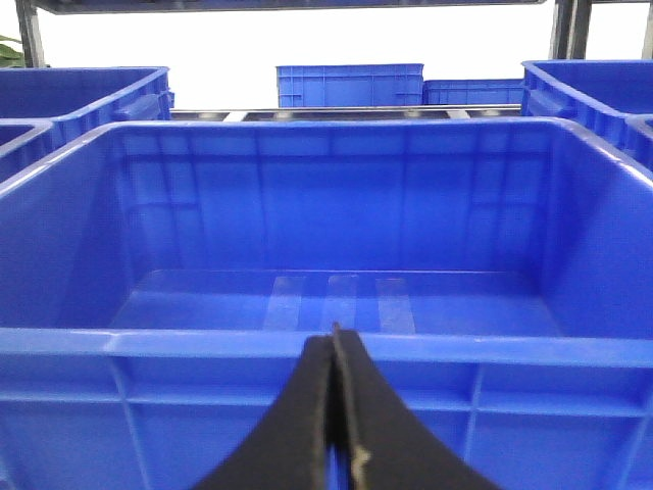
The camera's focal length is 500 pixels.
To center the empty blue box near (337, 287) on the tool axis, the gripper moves 0.8 centimeters right and 15.7 centimeters down.
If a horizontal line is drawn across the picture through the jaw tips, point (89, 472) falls below it.
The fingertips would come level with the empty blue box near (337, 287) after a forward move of 35.5 centimeters.
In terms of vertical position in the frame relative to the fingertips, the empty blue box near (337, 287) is further up.
